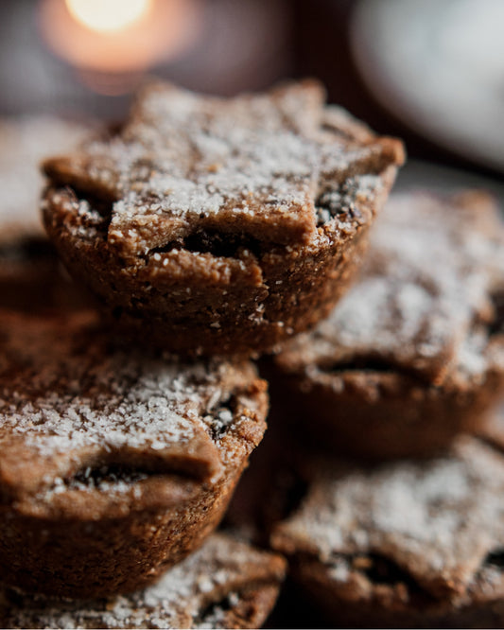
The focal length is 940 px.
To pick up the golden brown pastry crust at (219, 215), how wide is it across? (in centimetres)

6.1 centimetres

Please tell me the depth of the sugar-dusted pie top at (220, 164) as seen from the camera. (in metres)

0.173 metres

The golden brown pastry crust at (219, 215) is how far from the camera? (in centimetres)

16.0 centimetres

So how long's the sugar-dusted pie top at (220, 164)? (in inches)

2.5 inches

